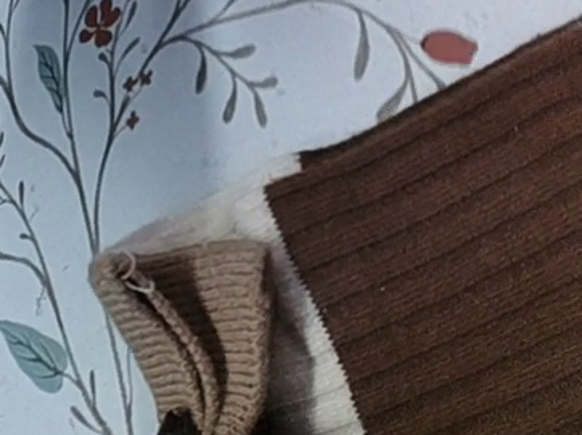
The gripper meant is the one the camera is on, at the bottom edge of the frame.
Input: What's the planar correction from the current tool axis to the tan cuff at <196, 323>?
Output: 4 mm left; 20 mm up.
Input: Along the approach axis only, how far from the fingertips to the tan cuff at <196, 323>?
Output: 9 mm.
